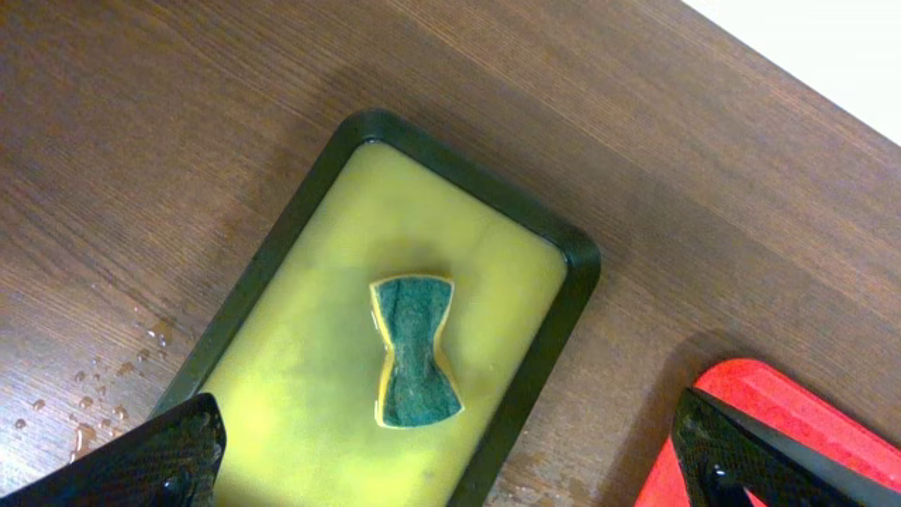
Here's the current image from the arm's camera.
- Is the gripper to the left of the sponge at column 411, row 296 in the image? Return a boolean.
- false
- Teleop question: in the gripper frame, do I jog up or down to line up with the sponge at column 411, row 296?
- Shift down.
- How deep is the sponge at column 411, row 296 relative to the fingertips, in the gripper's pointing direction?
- Around 172 millimetres forward.
